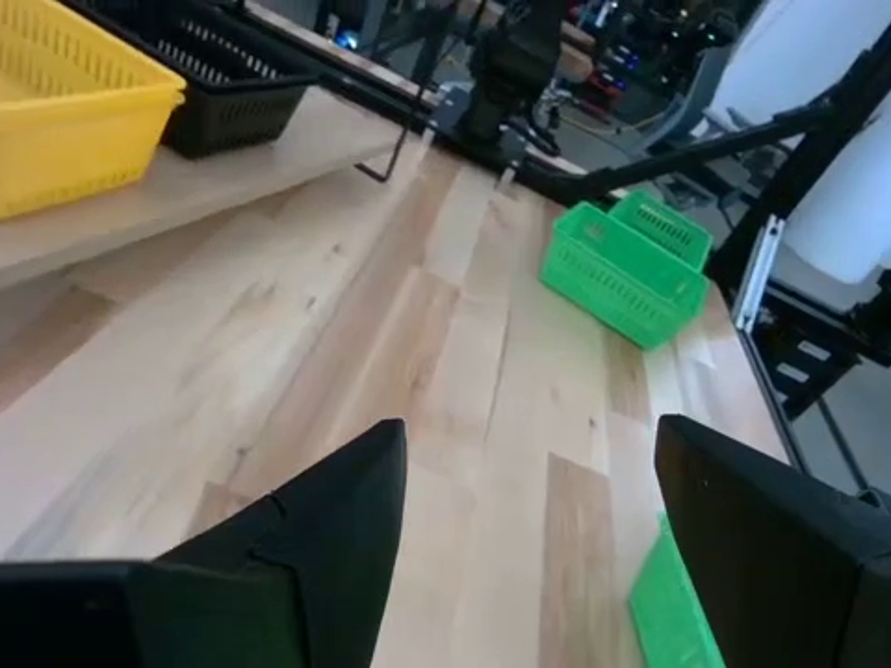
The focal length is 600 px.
sideways and up-down gripper shift to the black basket at pixel column 244, row 91: left: 16 centimetres / up: 7 centimetres
hand lateral shift for the yellow basket at pixel column 26, row 104: left: 19 centimetres
TCP to the black basket at pixel column 244, row 91 along tool axis: 31 centimetres
